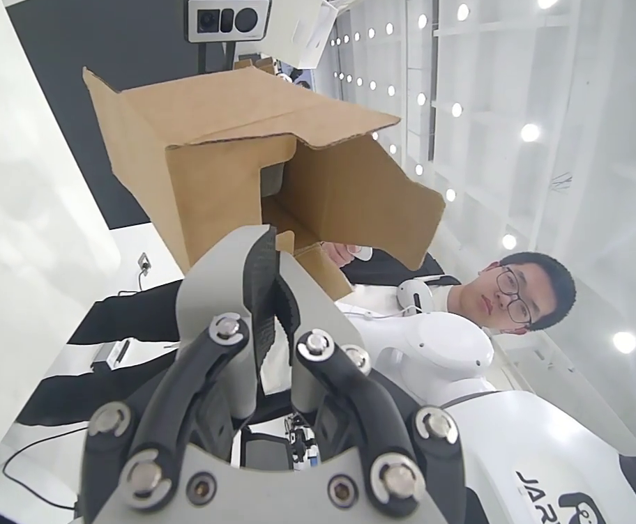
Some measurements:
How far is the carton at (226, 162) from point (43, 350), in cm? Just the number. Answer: 45.0
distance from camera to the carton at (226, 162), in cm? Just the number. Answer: 12.3
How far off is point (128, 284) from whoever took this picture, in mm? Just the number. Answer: 1775
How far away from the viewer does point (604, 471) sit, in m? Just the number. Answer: 0.290
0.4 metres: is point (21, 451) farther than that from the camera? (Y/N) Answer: Y.
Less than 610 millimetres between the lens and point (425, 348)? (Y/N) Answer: Y.
